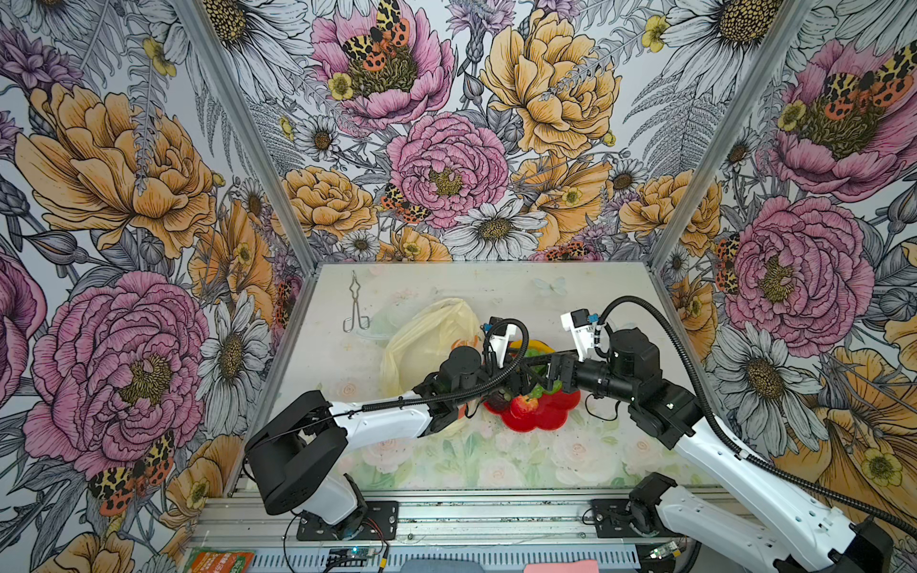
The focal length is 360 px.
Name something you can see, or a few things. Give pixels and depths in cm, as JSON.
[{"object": "small circuit board", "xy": [342, 557], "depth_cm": 73.6}, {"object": "metal tongs", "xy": [354, 287], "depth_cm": 117.9}]
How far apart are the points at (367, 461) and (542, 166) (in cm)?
87.7
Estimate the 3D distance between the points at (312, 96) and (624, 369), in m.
0.906
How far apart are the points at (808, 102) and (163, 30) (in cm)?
124.4
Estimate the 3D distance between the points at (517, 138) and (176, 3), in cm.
74.9
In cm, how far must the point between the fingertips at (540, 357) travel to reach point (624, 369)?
21.2
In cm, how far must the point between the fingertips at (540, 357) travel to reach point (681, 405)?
27.8
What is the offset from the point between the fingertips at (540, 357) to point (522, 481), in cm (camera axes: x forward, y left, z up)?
5.4, 3.0, -28.3
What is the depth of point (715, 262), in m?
0.988
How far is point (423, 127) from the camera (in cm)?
92.4
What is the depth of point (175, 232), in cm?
70.5
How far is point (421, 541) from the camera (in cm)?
73.4
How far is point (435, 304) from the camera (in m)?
1.039
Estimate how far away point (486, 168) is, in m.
1.010
